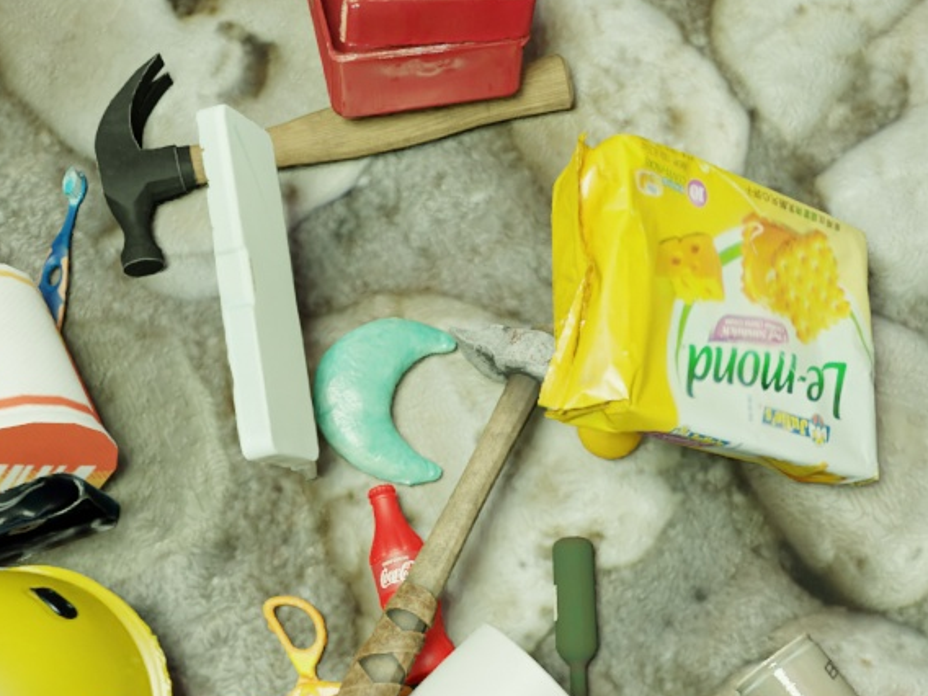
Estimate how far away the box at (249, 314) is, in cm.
86.7
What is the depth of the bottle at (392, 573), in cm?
88.7
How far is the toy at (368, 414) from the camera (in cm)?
92.0
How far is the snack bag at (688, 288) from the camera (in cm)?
84.0
